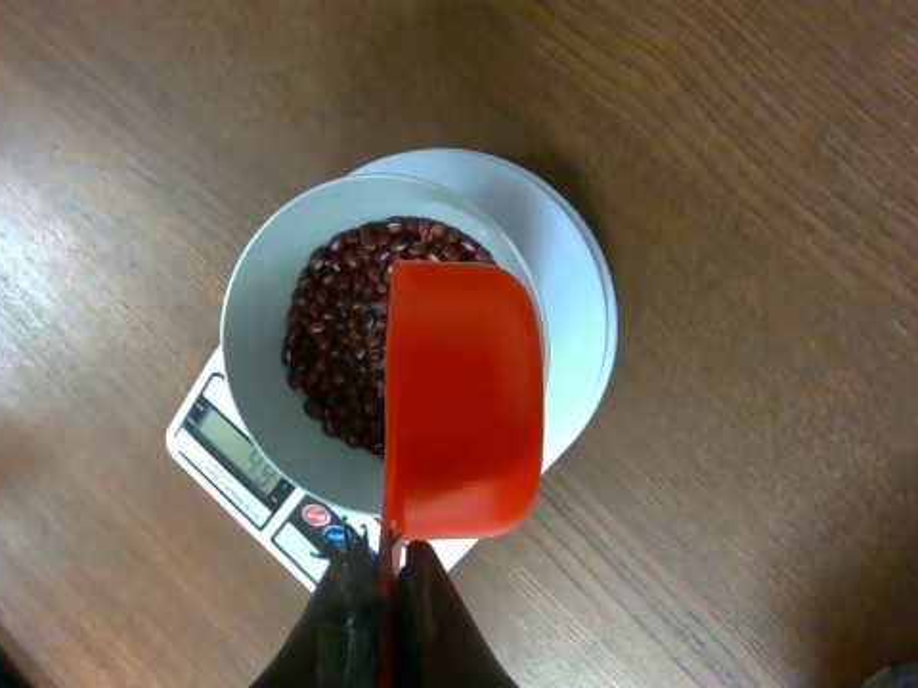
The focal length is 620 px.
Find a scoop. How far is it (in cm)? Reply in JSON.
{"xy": [463, 346], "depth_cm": 10.3}
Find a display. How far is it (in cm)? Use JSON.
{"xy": [217, 429], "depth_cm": 31.5}
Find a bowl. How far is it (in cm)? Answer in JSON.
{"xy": [335, 471], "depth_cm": 24.1}
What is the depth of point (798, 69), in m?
0.24
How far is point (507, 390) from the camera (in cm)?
10.2
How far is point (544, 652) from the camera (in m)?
0.30
